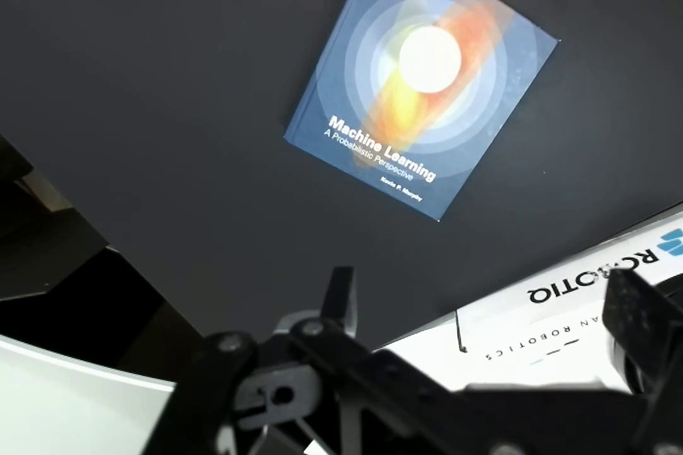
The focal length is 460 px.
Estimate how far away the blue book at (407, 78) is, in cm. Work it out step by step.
True size ≈ 20.6 cm
Edge pixels: (330, 38), (500, 127)
Size in the image = √((500 - 330)² + (127 - 38)²) = 192 px
Distance = focal length × true size / size in the image = 460 × 20.6 / 192 = 49.4 cm
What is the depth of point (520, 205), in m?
0.606
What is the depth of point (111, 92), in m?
0.546
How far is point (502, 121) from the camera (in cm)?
51.3
